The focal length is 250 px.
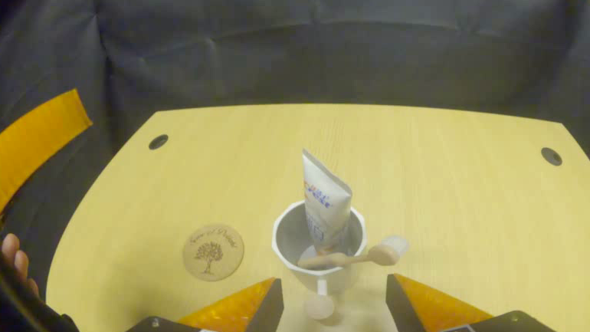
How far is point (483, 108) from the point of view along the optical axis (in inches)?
18.06

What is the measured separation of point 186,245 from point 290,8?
0.582 m

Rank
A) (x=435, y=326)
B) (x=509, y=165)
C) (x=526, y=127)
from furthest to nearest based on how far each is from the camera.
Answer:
(x=526, y=127)
(x=509, y=165)
(x=435, y=326)

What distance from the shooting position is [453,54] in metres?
0.408

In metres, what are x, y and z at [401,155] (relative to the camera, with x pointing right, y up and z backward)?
(0.167, 0.020, -0.363)

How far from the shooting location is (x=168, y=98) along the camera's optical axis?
768 millimetres

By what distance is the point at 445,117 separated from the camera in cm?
41.9

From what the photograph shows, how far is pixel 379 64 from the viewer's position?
0.501 meters

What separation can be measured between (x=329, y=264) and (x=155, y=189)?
1.174ft

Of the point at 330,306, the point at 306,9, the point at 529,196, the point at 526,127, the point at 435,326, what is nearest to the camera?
the point at 435,326

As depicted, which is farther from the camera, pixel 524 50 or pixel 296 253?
pixel 524 50

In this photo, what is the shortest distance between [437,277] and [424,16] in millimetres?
547

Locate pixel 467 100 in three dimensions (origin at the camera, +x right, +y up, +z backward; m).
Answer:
(0.409, 0.183, -0.468)

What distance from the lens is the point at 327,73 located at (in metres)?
0.565

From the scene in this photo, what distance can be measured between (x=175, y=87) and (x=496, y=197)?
0.906m

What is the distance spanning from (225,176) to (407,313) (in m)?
0.345

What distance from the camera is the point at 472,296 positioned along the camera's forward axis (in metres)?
0.179

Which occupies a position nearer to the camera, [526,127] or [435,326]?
[435,326]

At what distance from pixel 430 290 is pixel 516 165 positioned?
0.358 metres

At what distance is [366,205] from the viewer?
30.6 cm

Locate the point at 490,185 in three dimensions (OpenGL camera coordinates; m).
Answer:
(0.286, -0.034, -0.279)

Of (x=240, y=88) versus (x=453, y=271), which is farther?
(x=240, y=88)

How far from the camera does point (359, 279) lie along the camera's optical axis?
9.21 inches
